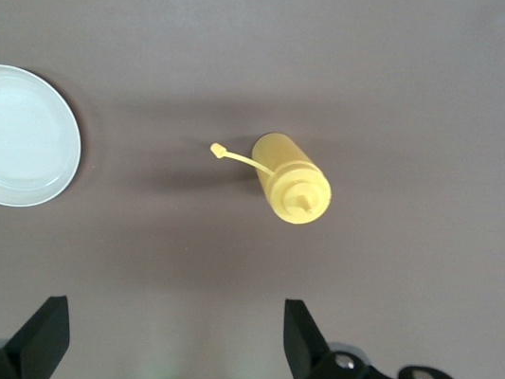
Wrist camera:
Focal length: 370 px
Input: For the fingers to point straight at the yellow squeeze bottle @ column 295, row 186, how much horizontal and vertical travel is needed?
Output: Right by 103 millimeters, up by 23 millimeters
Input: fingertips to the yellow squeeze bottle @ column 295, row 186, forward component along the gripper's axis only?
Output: About 202 millimeters
